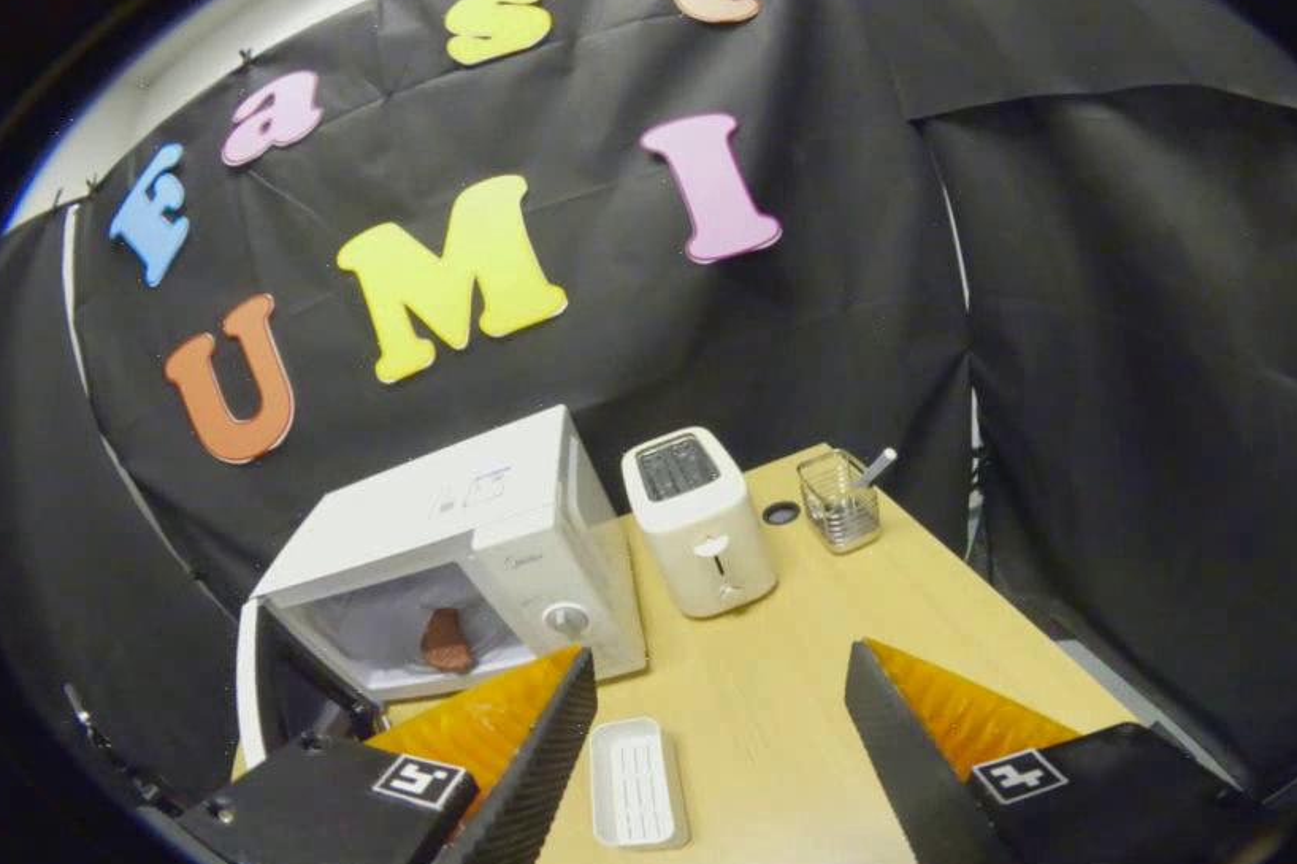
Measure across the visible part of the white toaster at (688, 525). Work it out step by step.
True span: about 11.4 cm
Edge pixels: (647, 541), (749, 502)
Apparent span = sqrt((749 - 647)^2 + (541 - 502)^2) = 109 px
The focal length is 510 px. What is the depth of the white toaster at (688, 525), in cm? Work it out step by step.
Depth = focal length * true span / apparent span = 510 * 11.4 / 109 = 53.3 cm
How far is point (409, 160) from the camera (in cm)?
63.2
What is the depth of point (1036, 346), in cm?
78.1
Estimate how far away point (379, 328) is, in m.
0.741
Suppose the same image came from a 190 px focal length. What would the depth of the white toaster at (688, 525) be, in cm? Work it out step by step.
Depth = focal length * true span / apparent span = 190 * 11.4 / 109 = 19.9 cm
